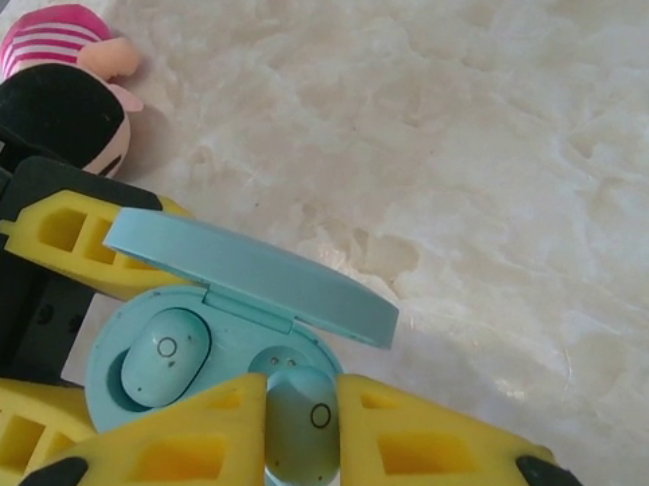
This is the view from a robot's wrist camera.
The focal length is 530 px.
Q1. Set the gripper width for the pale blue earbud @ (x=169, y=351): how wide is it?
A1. 0.015 metres

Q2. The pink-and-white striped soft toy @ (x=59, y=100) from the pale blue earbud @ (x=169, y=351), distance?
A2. 0.270 metres

